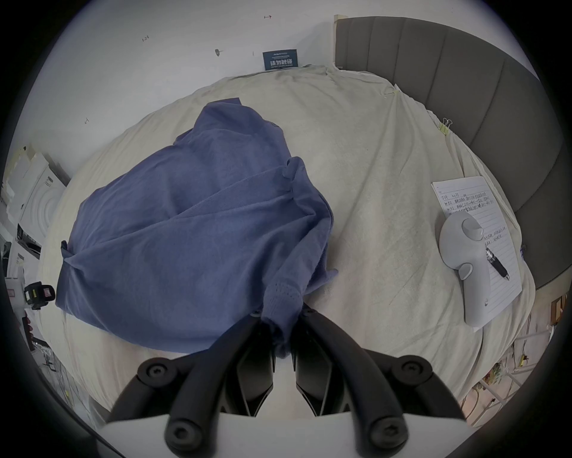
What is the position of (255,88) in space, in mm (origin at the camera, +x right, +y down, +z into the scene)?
(-95, -430, 396)

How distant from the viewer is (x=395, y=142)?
0.680 feet

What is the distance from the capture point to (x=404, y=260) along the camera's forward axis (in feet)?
0.461

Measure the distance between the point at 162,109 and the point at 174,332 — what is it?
0.920 m

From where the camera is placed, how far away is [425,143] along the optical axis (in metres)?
0.204

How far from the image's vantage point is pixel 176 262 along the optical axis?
0.156m

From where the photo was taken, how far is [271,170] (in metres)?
0.183

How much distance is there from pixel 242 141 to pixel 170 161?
0.438ft

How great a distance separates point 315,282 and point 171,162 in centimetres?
28.4

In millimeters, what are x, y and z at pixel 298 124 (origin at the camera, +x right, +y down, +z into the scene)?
(20, -177, 249)

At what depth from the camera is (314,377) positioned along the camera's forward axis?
6.1 cm

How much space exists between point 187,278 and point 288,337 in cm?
12.1

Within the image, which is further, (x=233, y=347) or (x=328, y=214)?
(x=328, y=214)

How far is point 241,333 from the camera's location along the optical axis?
6.7cm

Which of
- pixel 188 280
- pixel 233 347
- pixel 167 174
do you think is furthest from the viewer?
pixel 167 174

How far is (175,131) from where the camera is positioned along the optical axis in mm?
315

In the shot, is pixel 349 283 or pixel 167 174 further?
pixel 167 174

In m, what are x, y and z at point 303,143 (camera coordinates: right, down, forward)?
(0.024, -0.123, 0.223)

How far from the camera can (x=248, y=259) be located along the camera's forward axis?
0.147 meters

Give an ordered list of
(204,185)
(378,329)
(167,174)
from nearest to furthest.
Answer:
(378,329) < (204,185) < (167,174)

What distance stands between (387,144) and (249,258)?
0.247 m

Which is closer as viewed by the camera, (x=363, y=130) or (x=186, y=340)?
(x=186, y=340)

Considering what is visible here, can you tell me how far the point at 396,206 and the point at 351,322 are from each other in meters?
0.133
